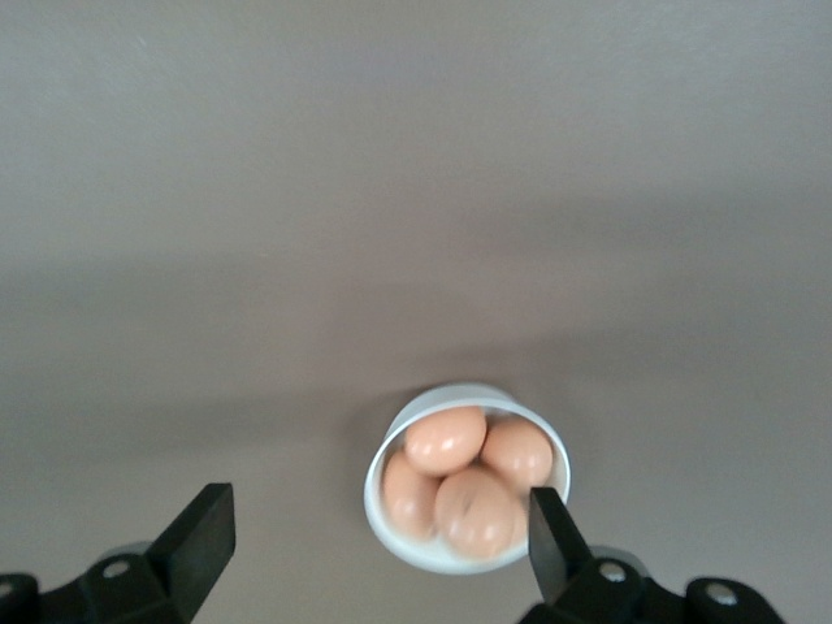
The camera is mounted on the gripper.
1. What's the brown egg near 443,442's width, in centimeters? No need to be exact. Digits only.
3
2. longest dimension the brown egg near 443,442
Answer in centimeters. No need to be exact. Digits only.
5
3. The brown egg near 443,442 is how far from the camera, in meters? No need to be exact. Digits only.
0.28
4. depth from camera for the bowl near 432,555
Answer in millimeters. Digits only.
299
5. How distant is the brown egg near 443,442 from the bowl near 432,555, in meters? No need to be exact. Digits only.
0.08
